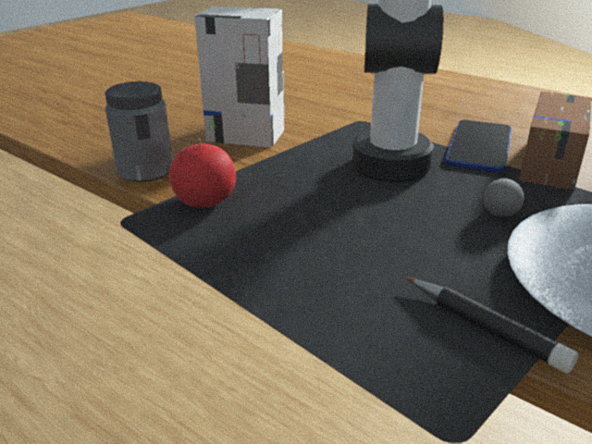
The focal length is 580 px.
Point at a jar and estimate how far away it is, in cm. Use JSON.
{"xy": [139, 130], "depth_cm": 66.4}
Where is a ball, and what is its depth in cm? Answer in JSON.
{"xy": [503, 198], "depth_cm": 60.0}
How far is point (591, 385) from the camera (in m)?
0.42
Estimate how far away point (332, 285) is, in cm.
52.2
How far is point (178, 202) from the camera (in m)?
0.66
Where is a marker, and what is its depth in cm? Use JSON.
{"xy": [500, 326], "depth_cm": 45.1}
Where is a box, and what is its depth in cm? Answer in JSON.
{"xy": [557, 141], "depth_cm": 65.8}
